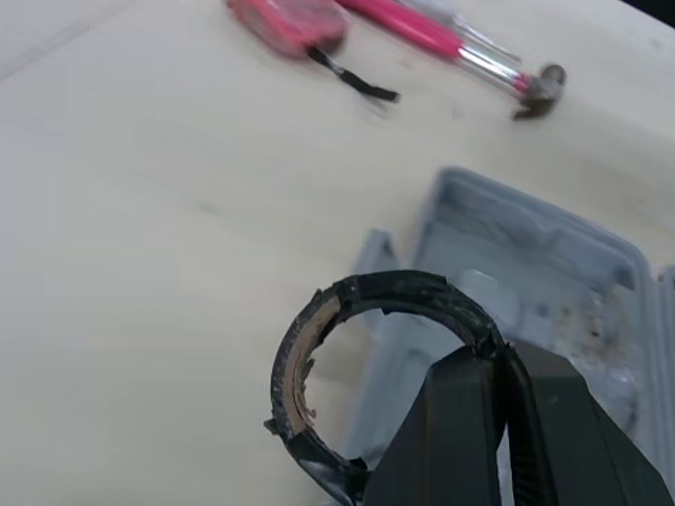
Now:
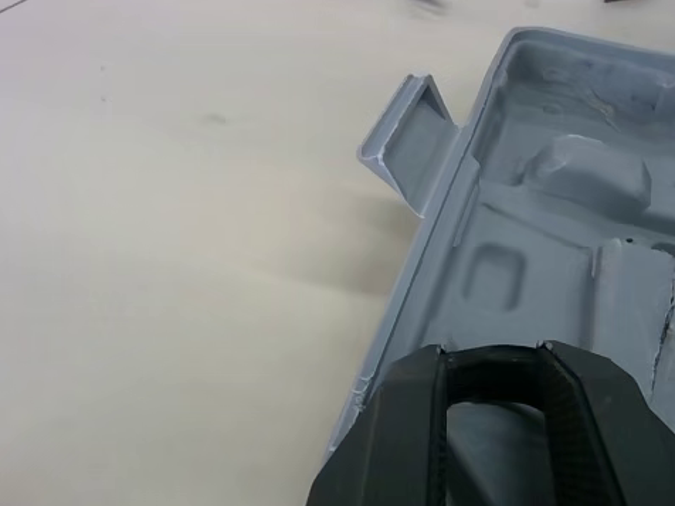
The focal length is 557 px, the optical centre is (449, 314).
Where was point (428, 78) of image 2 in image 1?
[387, 235]
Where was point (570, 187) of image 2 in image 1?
hidden
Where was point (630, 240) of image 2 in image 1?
hidden
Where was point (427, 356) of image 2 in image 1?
on the gripper
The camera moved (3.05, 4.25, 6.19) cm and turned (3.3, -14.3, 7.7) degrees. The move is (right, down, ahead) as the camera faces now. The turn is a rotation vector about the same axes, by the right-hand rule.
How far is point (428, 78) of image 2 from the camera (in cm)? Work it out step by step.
In image 1: (387, 235)
Lens distortion: small
With the camera's turn undone = (387, 235) rotated by (-3.3, 14.3, -7.7) degrees = (518, 267)
Shift in y = 267 − 78 = 189 px
Pixels from centre = 267 − 314 = -47 px
Depth = (focal length × move down − pixels from centre × move ahead) ÷ shift = (557 × 4.25 − (-47) × 6.19) ÷ 189 = (2367.25 − (-290.93)) ÷ 189 = 2658.18 ÷ 189 = 14.1 cm
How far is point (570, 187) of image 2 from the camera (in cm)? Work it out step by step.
In image 1: hidden, so can't triangulate
Depth ≈ 15.3 cm
